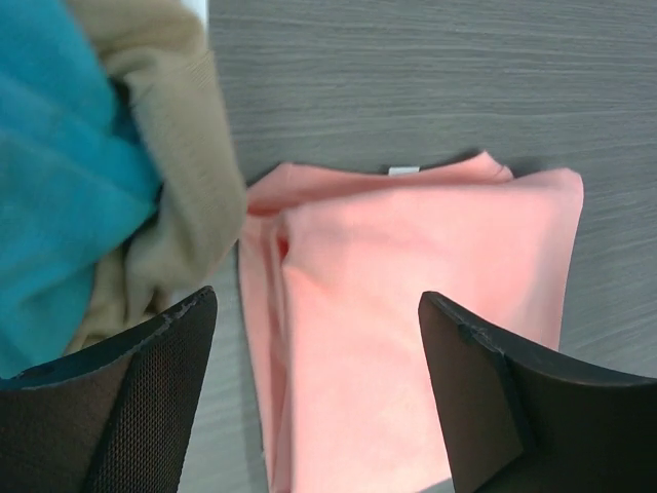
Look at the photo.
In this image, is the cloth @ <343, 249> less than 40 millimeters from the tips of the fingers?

no

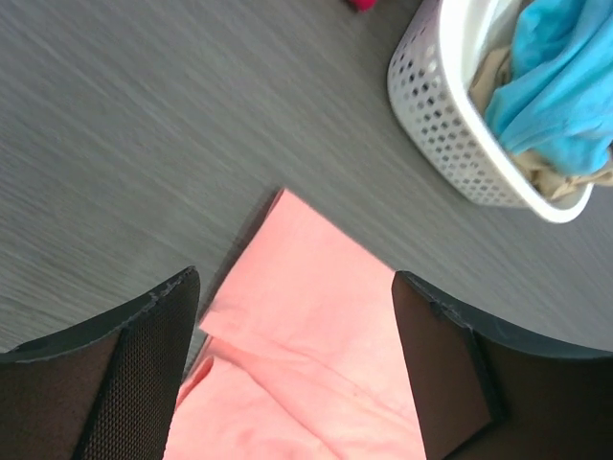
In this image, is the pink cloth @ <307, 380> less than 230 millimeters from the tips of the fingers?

yes

